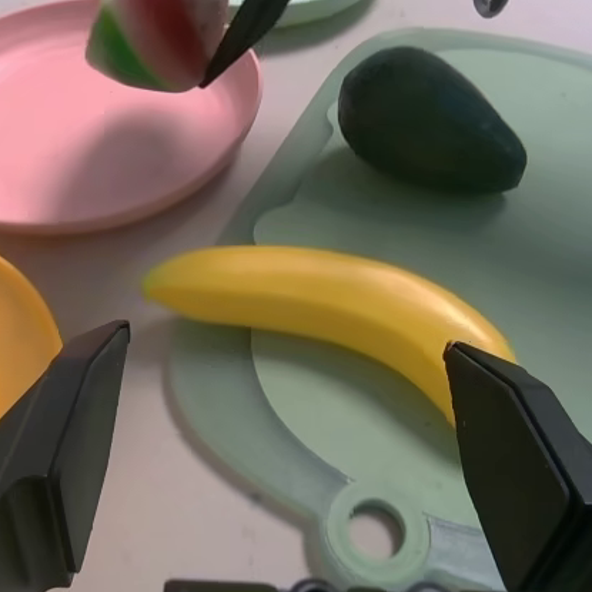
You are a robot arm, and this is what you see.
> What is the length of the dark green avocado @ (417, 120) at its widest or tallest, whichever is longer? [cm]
9.3 cm
